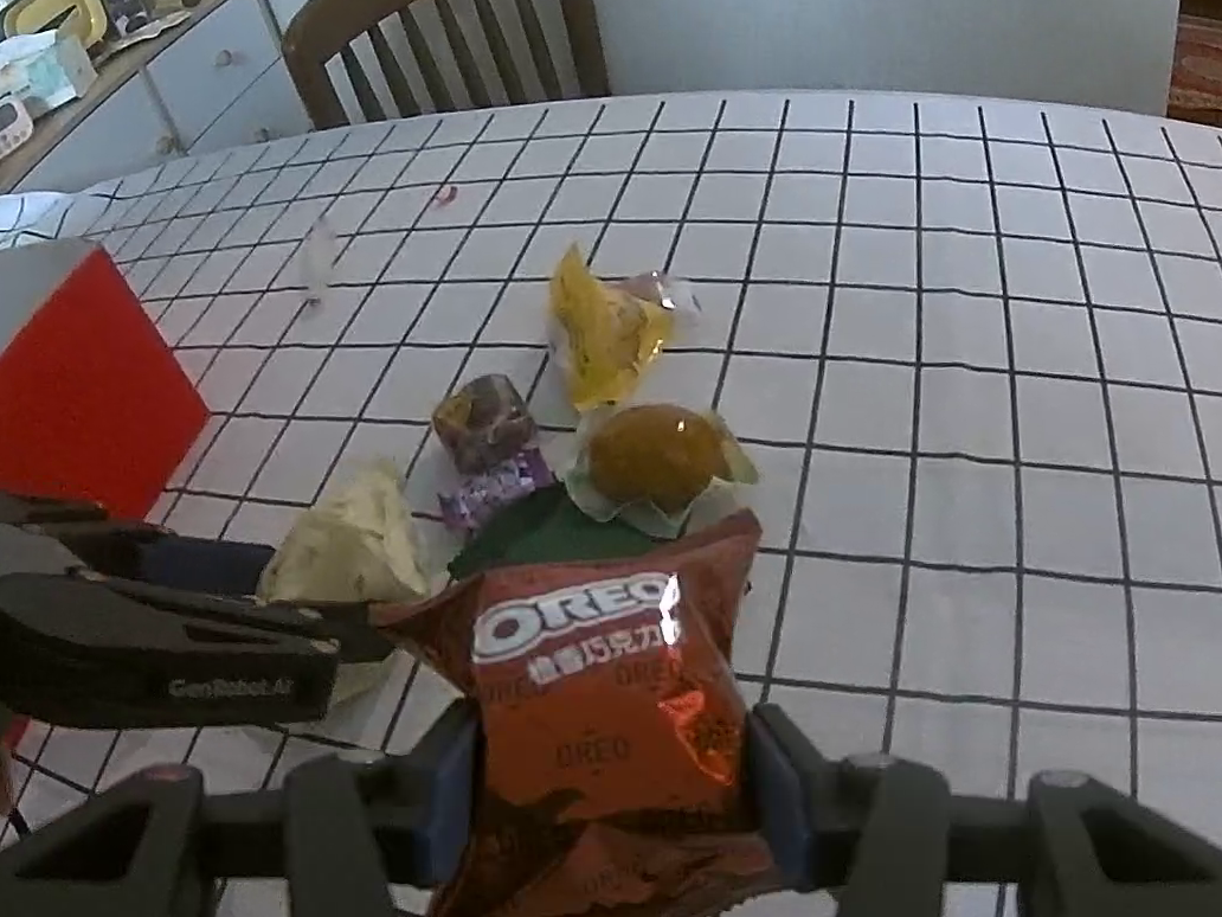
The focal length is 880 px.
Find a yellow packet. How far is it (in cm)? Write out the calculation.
Pixel: (610, 329)
Endpoints: (549, 307), (641, 373)
Size in pixels = √((641 - 549)² + (373 - 307)²) = 113 px
Real size ≈ 4.5 cm
Depth = focal length × real size / size in pixels = 880 × 4.5 / 113 = 35.0 cm
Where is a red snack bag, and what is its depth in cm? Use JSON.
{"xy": [616, 833], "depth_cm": 12.5}
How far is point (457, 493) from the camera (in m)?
0.33
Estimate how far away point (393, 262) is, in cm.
44.4
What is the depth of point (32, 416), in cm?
29.5
